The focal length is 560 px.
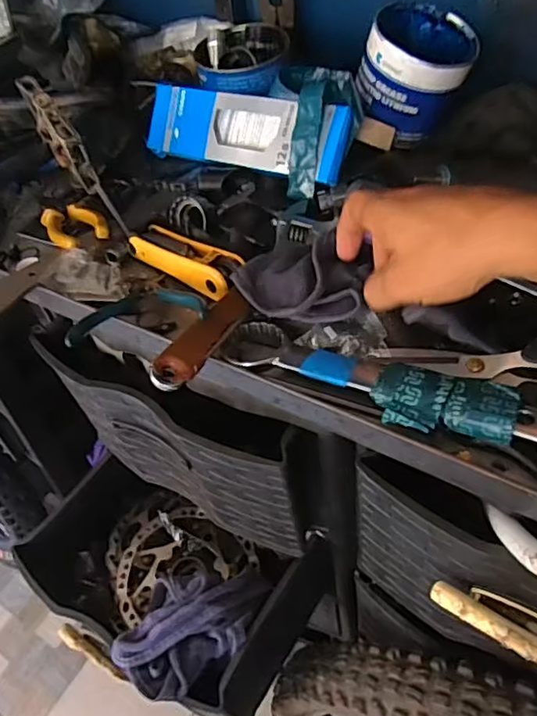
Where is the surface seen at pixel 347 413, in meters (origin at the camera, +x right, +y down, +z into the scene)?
(0.051, 0.036, 0.365)

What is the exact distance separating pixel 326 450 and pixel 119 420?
0.208 meters

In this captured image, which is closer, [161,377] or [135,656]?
[161,377]

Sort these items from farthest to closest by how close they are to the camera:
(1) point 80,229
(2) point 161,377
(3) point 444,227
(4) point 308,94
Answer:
(1) point 80,229, (4) point 308,94, (2) point 161,377, (3) point 444,227

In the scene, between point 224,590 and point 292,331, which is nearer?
point 292,331

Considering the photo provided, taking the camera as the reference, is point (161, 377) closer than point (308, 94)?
Yes

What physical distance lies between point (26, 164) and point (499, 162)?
0.504m

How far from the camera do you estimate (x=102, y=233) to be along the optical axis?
51.1cm

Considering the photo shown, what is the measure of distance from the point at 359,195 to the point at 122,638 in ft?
1.501

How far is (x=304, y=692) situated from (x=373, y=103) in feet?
1.920

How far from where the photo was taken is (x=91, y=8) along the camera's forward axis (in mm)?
728

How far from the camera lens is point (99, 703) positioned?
102.0cm

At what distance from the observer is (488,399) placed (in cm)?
33.5

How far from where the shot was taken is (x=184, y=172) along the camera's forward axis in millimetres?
604

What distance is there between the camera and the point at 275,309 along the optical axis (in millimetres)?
417

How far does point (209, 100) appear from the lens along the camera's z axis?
1.892ft

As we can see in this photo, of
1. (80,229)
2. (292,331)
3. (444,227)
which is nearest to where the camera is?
(444,227)

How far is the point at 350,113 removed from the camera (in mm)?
501

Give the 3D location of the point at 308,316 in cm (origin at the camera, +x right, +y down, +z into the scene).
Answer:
(2.9, -3.0, 41.7)

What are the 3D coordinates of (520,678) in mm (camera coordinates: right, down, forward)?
(196, 250, 441)

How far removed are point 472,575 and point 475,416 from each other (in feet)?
0.455

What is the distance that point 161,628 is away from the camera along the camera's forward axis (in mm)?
529

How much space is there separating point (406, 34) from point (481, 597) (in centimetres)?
53.3
